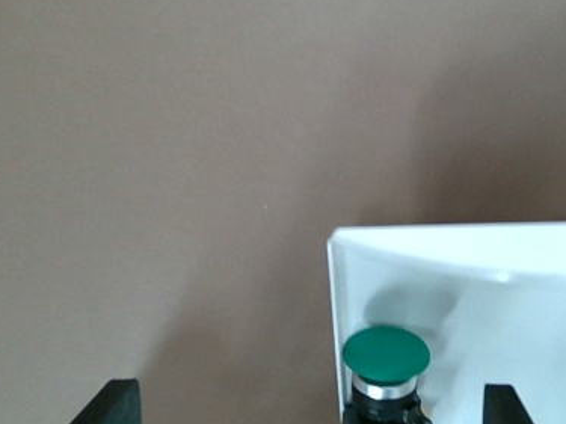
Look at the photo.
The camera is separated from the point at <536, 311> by 252 millimetres.
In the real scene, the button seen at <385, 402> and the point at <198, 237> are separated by 160 millimetres, point to point.
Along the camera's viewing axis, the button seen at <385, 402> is 253 millimetres out.
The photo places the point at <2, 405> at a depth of 433 millimetres.
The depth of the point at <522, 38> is 290 millimetres.
